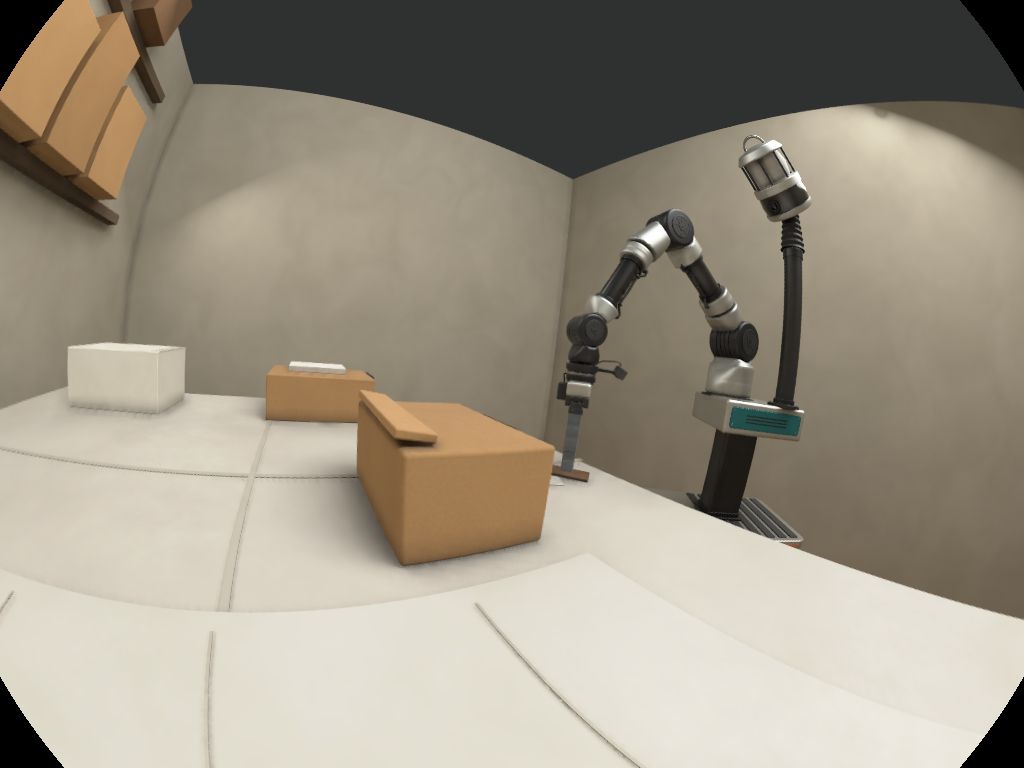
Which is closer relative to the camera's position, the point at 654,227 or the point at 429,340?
the point at 654,227

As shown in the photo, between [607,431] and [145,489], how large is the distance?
2431 millimetres

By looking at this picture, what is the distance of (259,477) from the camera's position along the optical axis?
48.2 cm

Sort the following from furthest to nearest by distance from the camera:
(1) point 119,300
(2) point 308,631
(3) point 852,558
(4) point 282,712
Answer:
(1) point 119,300 > (3) point 852,558 > (2) point 308,631 > (4) point 282,712

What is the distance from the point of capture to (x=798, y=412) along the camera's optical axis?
2.223 feet

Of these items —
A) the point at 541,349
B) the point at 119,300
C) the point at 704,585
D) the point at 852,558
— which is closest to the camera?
the point at 704,585

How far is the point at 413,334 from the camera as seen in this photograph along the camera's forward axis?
89.28 inches

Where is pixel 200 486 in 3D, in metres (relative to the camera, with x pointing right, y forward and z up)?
(-0.487, 0.389, -0.160)

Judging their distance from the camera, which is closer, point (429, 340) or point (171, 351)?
point (171, 351)

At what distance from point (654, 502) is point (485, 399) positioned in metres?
2.065

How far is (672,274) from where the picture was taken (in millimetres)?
1995

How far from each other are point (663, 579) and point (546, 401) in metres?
2.591

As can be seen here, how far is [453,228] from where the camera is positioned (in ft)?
7.536

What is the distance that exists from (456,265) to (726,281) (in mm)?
1740

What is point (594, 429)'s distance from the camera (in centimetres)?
251.4

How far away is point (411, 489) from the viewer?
0.346 metres

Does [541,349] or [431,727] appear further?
[541,349]

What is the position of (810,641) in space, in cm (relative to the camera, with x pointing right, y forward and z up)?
(31.7, 20.9, -27.4)

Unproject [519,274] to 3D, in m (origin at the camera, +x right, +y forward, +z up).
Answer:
(0.058, 2.641, 0.840)

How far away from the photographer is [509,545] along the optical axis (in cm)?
42.9

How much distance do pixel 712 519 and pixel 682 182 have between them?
2.189m

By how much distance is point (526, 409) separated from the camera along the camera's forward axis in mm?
2855

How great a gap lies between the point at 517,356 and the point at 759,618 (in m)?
2.524
